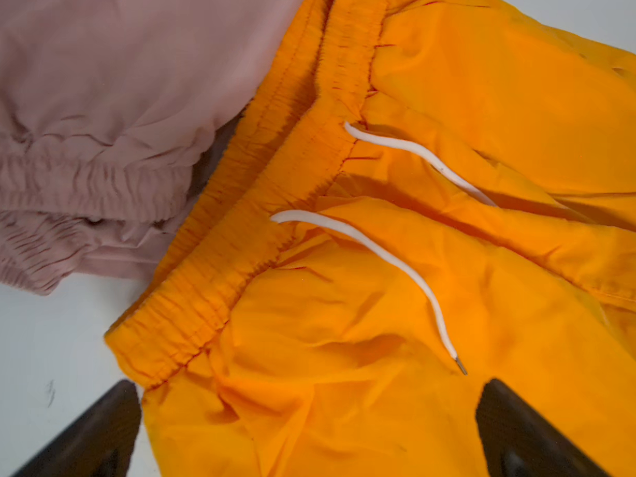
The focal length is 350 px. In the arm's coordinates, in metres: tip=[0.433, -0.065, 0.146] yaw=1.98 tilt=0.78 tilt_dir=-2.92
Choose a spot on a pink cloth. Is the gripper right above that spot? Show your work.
Pink cloth: at (44, 40)
Where the gripper would land: (268, 355)
Gap right in the picture: about -0.134 m
Gap up in the picture: about 0.163 m
Picture right, in the arm's axes = (cos(yaw), sin(yaw)) = (cos(1.98), sin(1.98)) = (-0.398, 0.917)
Picture up, in the arm's axes = (-sin(yaw), cos(yaw)) = (-0.917, -0.398)
Move = gap right * picture right + gap up * picture up = -0.134 * (-0.398, 0.917) + 0.163 * (-0.917, -0.398) = (-0.096, -0.188) m
Goal = tip + move = (0.433, -0.065) + (-0.096, -0.188) = (0.337, -0.253) m
Length of the move = sqrt((-0.096)^2 + (-0.188)^2) = 0.211 m
Lined up (within 0.02 m)? 0.211 >= 0.02, so no
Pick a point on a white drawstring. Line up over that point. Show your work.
White drawstring: at (289, 216)
Where the gripper would land: (268, 355)
Gap right in the picture: about 0.010 m
Gap up in the picture: about 0.072 m
Picture right, in the arm's axes = (cos(yaw), sin(yaw)) = (cos(1.98), sin(1.98)) = (-0.398, 0.917)
Picture up, in the arm's axes = (-sin(yaw), cos(yaw)) = (-0.917, -0.398)
Move = gap right * picture right + gap up * picture up = 0.010 * (-0.398, 0.917) + 0.072 * (-0.917, -0.398) = (-0.070, -0.019) m
Goal = tip + move = (0.433, -0.065) + (-0.070, -0.019) = (0.363, -0.084) m
Length of the move = sqrt((-0.070)^2 + (-0.019)^2) = 0.073 m
Lined up before moving (within 0.02 m)? 0.073 >= 0.02, so no
